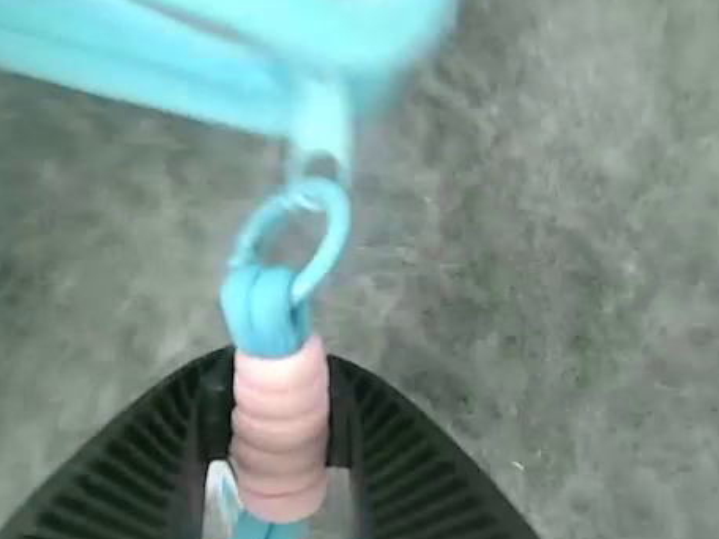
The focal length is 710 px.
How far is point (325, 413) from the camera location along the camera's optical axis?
0.12 meters

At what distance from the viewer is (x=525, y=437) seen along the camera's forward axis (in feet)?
0.67

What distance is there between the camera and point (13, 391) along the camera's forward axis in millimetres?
188

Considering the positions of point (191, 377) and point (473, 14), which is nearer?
point (191, 377)

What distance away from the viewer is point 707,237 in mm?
199

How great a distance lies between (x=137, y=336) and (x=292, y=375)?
0.09 meters

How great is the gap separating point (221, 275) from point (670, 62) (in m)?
0.13

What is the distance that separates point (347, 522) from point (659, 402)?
95mm

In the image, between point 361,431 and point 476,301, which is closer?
point 361,431

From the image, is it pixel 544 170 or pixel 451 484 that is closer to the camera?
pixel 451 484

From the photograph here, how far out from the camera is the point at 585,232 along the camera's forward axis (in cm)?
19.6

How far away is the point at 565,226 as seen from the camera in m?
0.20

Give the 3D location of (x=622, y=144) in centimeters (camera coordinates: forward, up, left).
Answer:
(19.2, 3.3, -7.0)

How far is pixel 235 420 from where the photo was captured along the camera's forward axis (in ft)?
0.38

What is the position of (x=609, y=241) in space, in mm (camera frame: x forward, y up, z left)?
(197, 8, -68)

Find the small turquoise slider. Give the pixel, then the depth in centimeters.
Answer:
[317,120], 12.1 centimeters

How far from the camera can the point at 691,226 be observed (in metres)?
0.20
